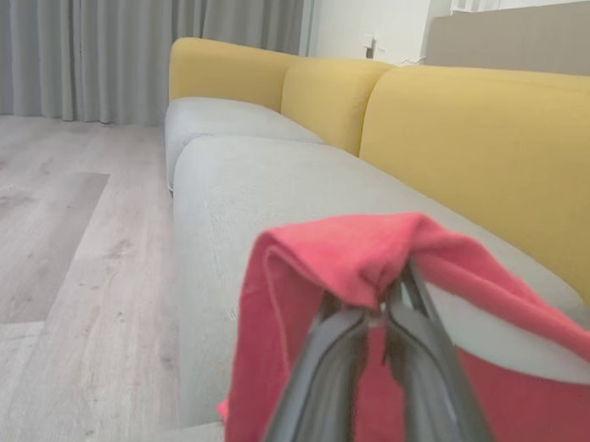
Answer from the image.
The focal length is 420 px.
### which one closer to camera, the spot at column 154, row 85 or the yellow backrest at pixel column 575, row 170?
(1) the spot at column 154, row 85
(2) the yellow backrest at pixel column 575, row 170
2

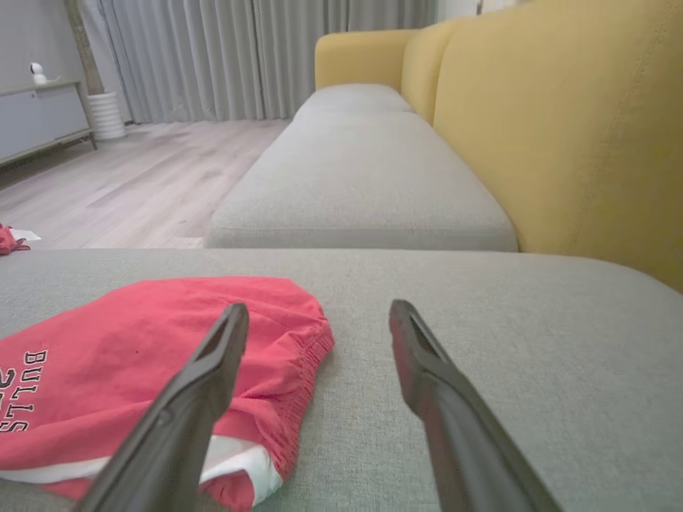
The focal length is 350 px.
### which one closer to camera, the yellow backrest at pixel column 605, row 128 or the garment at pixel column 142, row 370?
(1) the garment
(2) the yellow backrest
1

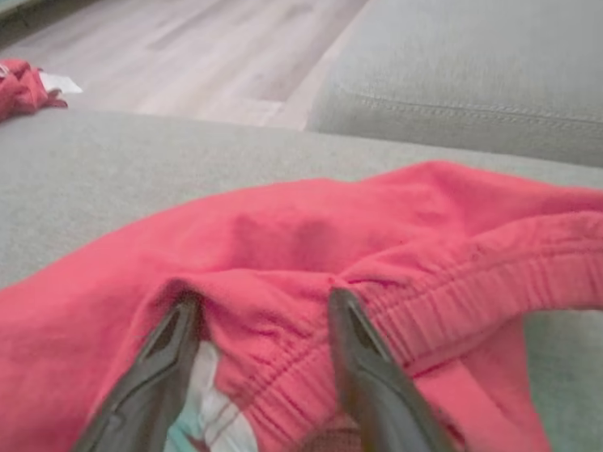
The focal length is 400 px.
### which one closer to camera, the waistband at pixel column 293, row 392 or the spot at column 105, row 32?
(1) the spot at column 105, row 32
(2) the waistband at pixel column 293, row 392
2

